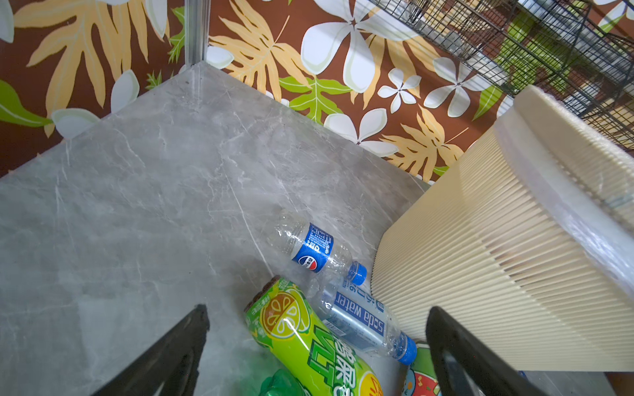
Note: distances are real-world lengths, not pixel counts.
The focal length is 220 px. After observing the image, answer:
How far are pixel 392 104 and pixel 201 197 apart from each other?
49.0cm

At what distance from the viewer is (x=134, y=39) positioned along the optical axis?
0.391m

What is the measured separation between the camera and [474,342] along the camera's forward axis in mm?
72

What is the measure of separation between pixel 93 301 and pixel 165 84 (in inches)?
15.30

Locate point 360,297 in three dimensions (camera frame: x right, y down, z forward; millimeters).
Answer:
(59, 125, 289)

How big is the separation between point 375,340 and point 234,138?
0.397 metres

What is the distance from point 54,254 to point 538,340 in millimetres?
503

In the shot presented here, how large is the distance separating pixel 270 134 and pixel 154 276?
1.081 feet

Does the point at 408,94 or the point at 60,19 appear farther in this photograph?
the point at 408,94

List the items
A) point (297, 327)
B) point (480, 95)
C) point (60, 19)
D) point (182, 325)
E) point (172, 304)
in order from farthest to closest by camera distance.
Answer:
1. point (480, 95)
2. point (60, 19)
3. point (172, 304)
4. point (297, 327)
5. point (182, 325)

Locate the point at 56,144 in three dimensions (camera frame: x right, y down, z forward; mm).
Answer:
(-391, -72, 335)

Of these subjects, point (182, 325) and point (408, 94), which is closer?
point (182, 325)

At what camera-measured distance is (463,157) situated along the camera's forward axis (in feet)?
1.023

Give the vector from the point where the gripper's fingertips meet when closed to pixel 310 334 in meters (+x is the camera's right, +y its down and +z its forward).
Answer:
(-0.004, 0.086, 0.140)

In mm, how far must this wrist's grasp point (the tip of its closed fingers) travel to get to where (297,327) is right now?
158

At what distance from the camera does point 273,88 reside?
1.958ft

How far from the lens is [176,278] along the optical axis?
10.51 inches

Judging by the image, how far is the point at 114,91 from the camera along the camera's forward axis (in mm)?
393

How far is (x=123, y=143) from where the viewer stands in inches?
13.31

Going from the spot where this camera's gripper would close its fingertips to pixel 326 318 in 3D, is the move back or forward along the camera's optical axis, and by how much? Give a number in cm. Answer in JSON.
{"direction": "forward", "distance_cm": 17.9}

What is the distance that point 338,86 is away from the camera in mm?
566

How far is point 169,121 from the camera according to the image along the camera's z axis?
0.397 metres

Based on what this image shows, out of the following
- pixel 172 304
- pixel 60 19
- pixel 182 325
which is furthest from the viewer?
pixel 60 19

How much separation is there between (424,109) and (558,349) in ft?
1.614

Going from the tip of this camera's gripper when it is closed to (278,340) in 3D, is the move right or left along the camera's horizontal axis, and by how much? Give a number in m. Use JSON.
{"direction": "left", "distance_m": 0.037}

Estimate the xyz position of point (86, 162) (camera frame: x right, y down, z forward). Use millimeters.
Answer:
(-310, -42, 300)

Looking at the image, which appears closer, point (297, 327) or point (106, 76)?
point (297, 327)
